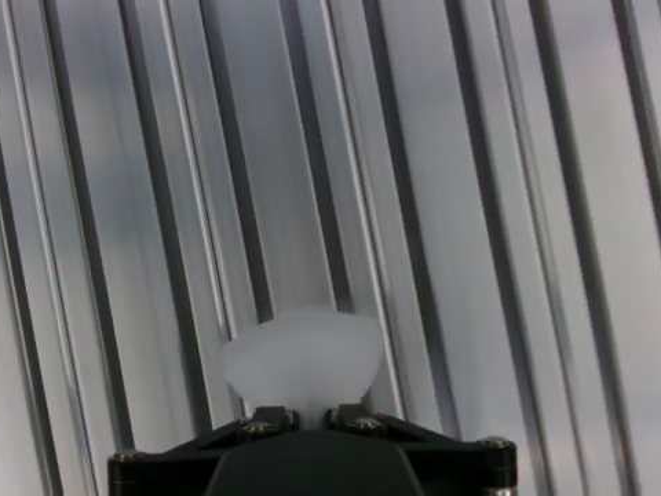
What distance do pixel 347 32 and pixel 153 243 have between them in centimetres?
14.4

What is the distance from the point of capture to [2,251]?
315 mm

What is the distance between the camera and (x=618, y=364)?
1.007 feet

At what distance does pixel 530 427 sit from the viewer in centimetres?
30.7

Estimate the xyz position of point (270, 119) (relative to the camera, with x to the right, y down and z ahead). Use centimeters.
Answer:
(-3.0, -6.5, 31.3)

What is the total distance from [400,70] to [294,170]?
0.237 feet

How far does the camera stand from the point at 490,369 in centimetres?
30.8

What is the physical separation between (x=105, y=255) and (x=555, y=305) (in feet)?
0.74

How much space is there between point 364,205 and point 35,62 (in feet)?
0.60

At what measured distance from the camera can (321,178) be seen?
1.024 feet

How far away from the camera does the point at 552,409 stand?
0.31 meters

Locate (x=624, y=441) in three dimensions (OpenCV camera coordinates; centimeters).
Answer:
(14.3, 9.4, 30.6)

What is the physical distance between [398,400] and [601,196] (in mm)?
141

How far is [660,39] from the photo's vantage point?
1.018 ft

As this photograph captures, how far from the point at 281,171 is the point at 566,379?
17.4cm

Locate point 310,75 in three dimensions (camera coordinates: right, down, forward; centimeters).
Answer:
(-1.0, -8.7, 31.4)

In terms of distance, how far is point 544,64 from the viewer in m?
0.31

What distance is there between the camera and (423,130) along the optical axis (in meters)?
0.31
